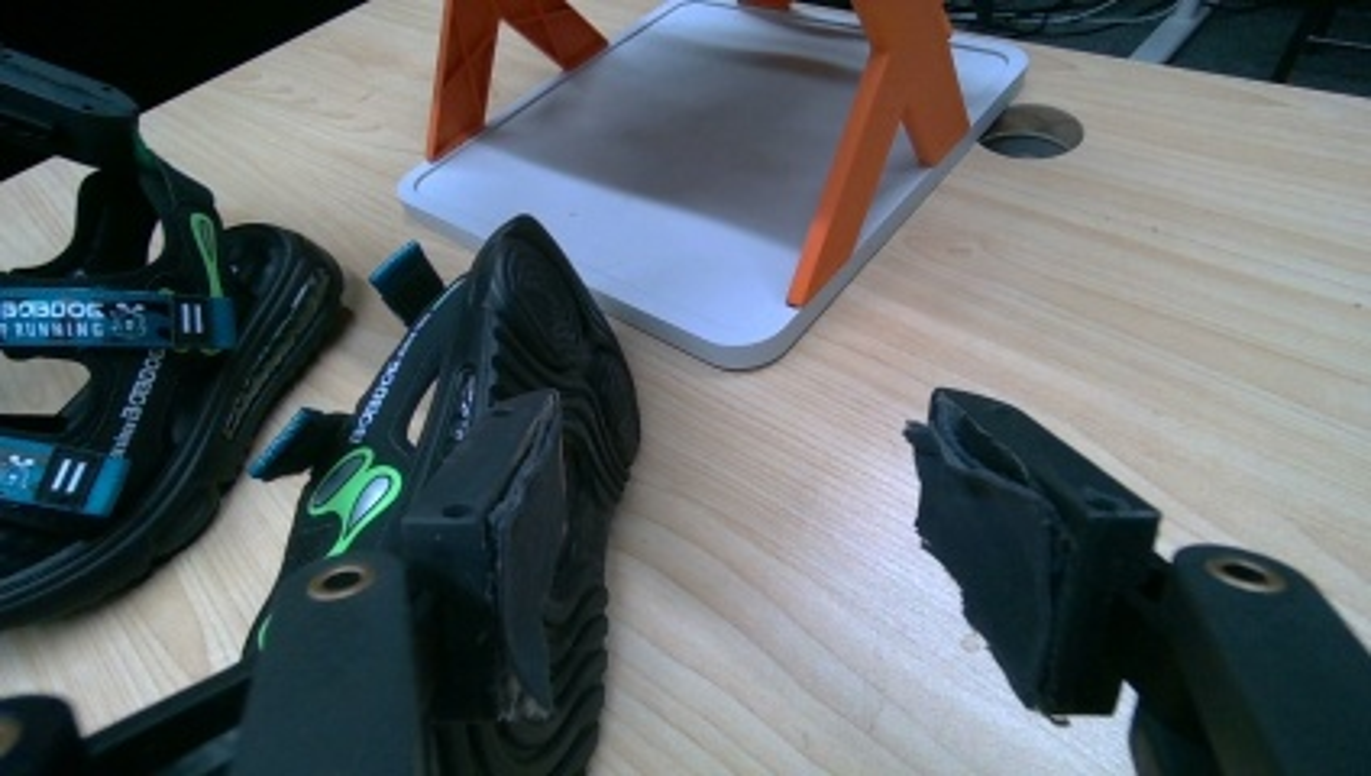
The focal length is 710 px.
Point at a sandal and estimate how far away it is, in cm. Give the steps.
Pixel: (506, 347)
Endpoints: (257, 460), (613, 509)
Size in the image = √((613 − 257)² + (509 − 460)²) = 359 px
Actual size ≈ 9.4 cm
Depth = focal length × actual size ÷ size in the image = 710 × 9.4 ÷ 359 = 18.6 cm
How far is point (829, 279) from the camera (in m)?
0.273
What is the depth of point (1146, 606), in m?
0.069
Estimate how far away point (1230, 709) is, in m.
0.053
